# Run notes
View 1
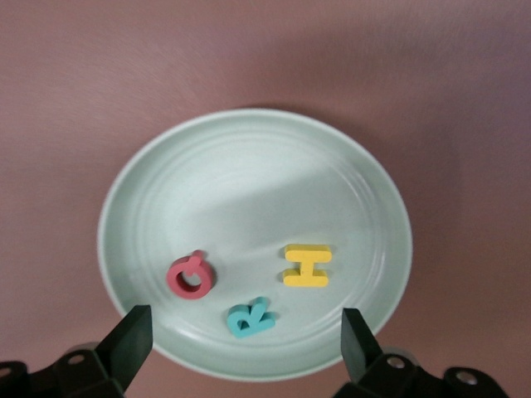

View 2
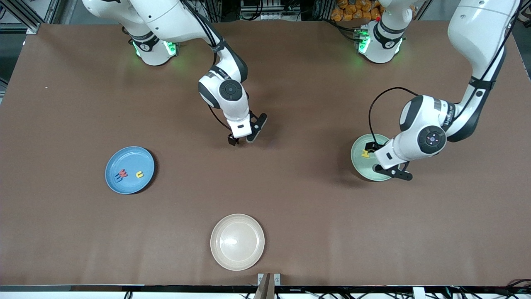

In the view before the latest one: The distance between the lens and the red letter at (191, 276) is 9.3 inches.
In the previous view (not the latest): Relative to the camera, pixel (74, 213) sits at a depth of 8.7 inches.
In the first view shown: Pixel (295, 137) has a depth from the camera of 7.7 inches.
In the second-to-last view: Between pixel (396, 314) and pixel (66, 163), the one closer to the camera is pixel (66, 163).
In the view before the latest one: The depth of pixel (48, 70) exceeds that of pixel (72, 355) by 3.3 inches.
